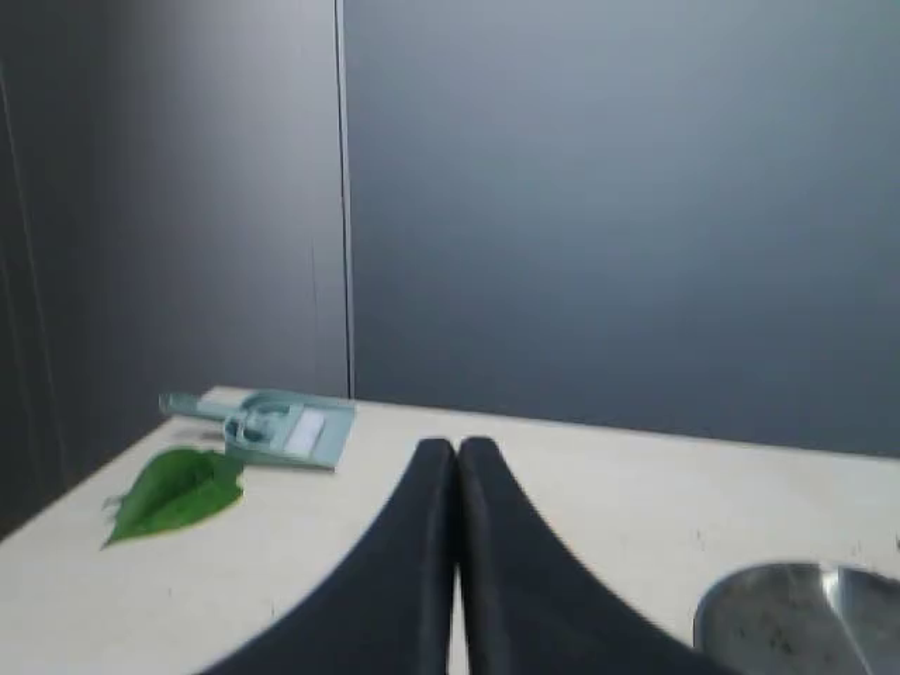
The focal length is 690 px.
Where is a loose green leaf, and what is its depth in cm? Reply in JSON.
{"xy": [175, 494], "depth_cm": 54.6}
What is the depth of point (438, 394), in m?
1.089
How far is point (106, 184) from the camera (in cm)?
112.3
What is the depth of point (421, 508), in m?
0.090
